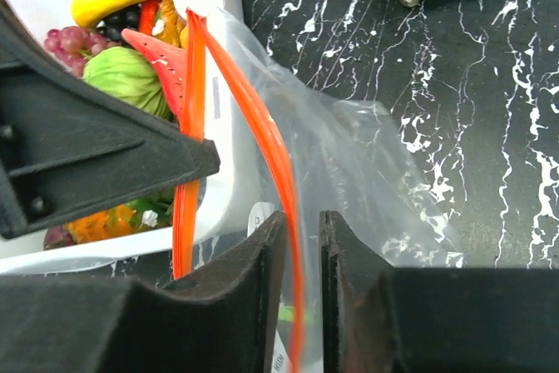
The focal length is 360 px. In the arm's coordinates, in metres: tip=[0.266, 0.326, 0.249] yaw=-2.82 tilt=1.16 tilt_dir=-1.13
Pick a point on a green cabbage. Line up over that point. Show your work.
Green cabbage: at (119, 72)
Where the gripper would land: (369, 251)
Offset right in the image ≈ -0.225 m
Offset up in the image ≈ 0.171 m
Image right, in the arm's axes = (cos(yaw), sin(yaw)) = (cos(-2.82), sin(-2.82)) = (-0.949, -0.316)
Image up, in the arm's axes = (-sin(yaw), cos(yaw)) = (0.316, -0.949)
Move = offset right * image right + offset up * image up = -0.225 * (-0.949, -0.316) + 0.171 * (0.316, -0.949) = (0.268, -0.091) m
Goal = tip + move = (0.266, 0.326) + (0.268, -0.091) = (0.534, 0.235) m
Length of the move = sqrt(0.268^2 + (-0.091)^2) = 0.283 m
Lined up before moving (within 0.02 m)? 0.283 >= 0.02, so no
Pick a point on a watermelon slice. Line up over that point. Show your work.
Watermelon slice: at (165, 57)
Where the gripper would land: (369, 251)
Offset right in the image ≈ -0.182 m
Offset up in the image ≈ 0.188 m
Image right, in the arm's axes = (cos(yaw), sin(yaw)) = (cos(-2.82), sin(-2.82)) = (-0.949, -0.316)
Image up, in the arm's axes = (-sin(yaw), cos(yaw)) = (0.316, -0.949)
Move = offset right * image right + offset up * image up = -0.182 * (-0.949, -0.316) + 0.188 * (0.316, -0.949) = (0.232, -0.121) m
Goal = tip + move = (0.266, 0.326) + (0.232, -0.121) = (0.498, 0.205) m
Length of the move = sqrt(0.232^2 + (-0.121)^2) = 0.262 m
Lined up before moving (within 0.02 m)? 0.262 >= 0.02, so no
